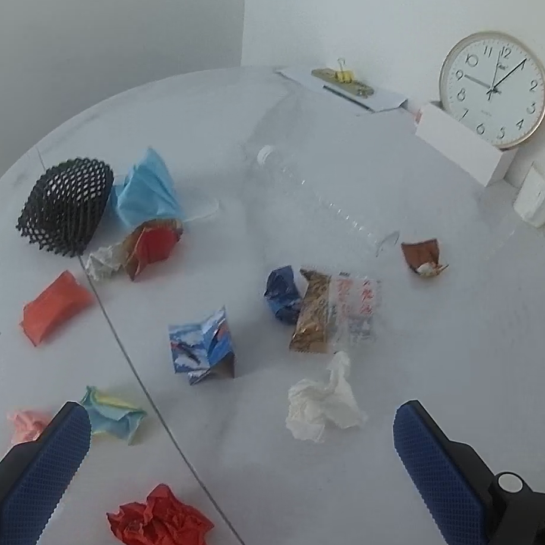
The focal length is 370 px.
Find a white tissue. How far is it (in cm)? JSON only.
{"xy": [316, 405], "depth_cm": 29.1}
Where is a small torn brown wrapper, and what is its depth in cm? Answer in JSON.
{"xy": [421, 255], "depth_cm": 41.9}
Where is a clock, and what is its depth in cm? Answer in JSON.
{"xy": [494, 86], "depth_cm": 49.3}
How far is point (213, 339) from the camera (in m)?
0.32
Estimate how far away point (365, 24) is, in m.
0.70
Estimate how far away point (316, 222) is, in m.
0.46
